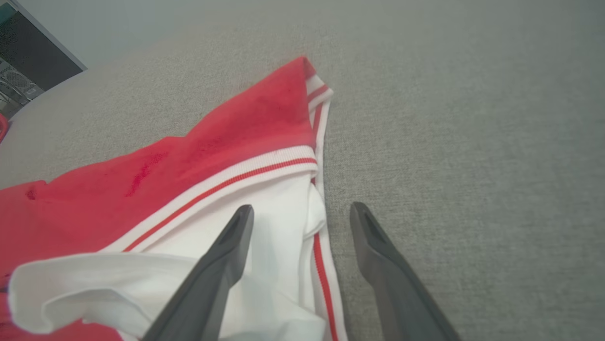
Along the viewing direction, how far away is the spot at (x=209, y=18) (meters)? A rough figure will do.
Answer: 0.32m
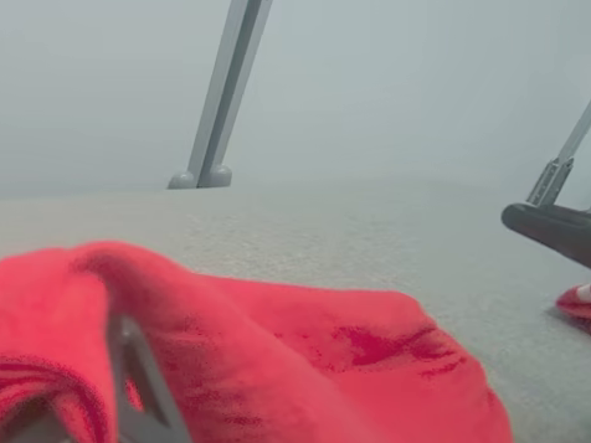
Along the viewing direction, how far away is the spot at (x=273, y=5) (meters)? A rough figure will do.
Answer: 0.80m
